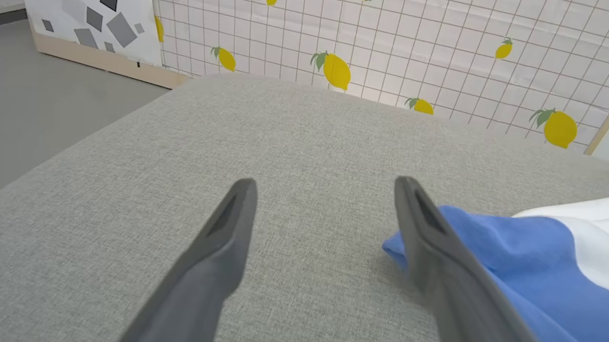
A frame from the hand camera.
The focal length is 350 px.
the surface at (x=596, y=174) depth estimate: 35.4cm
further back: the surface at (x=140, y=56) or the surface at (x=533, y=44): the surface at (x=140, y=56)
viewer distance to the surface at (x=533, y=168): 34.6cm
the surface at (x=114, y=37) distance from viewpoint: 111.0cm
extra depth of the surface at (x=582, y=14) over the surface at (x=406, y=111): 27.1cm
